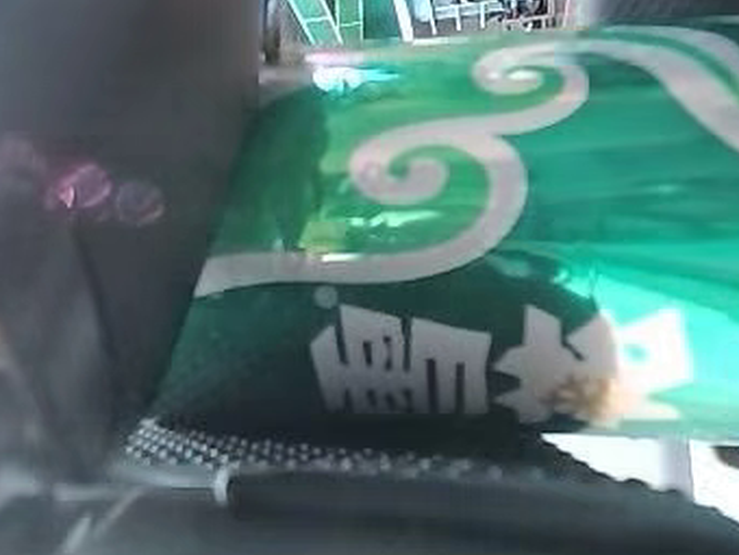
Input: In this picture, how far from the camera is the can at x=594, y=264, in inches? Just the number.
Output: 3.1
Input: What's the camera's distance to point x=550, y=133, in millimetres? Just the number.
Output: 80
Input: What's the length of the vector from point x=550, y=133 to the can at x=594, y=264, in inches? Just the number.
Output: 0.6
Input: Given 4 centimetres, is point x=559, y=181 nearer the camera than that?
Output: no
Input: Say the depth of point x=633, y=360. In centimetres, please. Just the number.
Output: 8.2
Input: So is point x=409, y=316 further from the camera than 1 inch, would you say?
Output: yes
